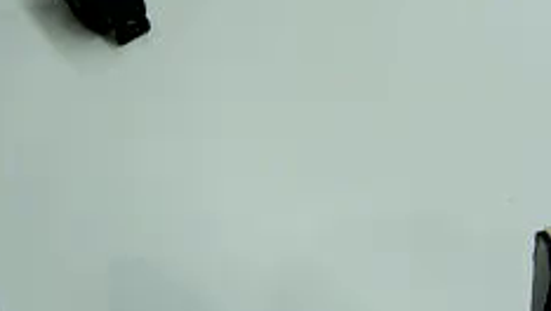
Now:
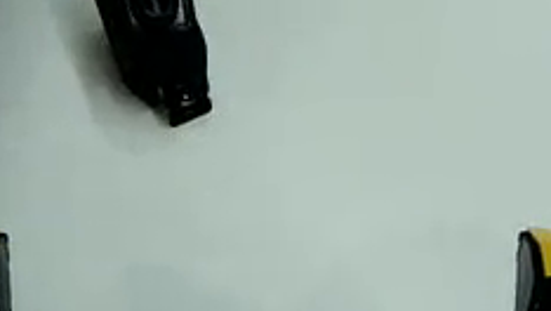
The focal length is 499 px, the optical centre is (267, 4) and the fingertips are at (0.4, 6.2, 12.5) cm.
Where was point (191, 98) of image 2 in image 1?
[134, 21]
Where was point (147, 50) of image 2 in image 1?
out of view
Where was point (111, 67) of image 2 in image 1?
[65, 12]
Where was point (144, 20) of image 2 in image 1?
out of view
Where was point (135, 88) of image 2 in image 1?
[87, 21]
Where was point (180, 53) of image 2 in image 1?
out of view
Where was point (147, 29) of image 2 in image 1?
out of view
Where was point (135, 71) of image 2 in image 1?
[85, 7]
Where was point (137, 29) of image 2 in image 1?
out of view
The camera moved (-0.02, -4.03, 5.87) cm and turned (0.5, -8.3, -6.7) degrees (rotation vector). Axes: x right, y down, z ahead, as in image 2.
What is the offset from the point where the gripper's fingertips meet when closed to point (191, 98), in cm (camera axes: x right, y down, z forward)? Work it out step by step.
Same point in image 1: (134, 21)
Lens distortion: small
With the camera's turn undone = (134, 21) rotated by (-0.5, 8.3, 6.7) degrees = (208, 14)
Shift in y = 14 − 98 = -84 px
Pixels from centre = 14 − 4 = 10 px
Depth = (focal length × move down − pixels from centre × move ahead) ÷ shift = (499 × (-4.03) − 10 × 5.87) ÷ (-84) = (-2010.97 − 58.7) ÷ (-84) = -2069.67 ÷ (-84) = 24.6 cm
Right of the camera = (x − centre x) × depth ÷ focal length = (191 − 267) × 24.6 ÷ 499 = -3.7 cm
Down from the camera = (y − centre y) × depth ÷ focal length = (98 − 4) × 24.6 ÷ 499 = 4.6 cm
Offset = (right, down, depth) − fingertips = (-3.7, 4.6, 24.6) − (0.4, 6.2, 12.5) = (-4.1, -1.6, 12.1) cm
Between the fingers? no
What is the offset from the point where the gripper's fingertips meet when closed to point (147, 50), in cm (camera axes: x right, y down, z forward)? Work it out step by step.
Same point in image 1: out of view, so can't triangulate
Depth by eye ≈ 23.6 cm
Right of the camera = (x − centre x) × depth ÷ focal length = (147 − 267) × 23.6 ÷ 499 = -5.7 cm
Down from the camera = (y − centre y) × depth ÷ focal length = (50 − 4) × 23.6 ÷ 499 = 2.2 cm
Offset = (right, down, depth) − fingertips = (-5.7, 2.2, 23.6) − (0.4, 6.2, 12.5) = (-6.1, -4.0, 11.1) cm
Between the fingers? no
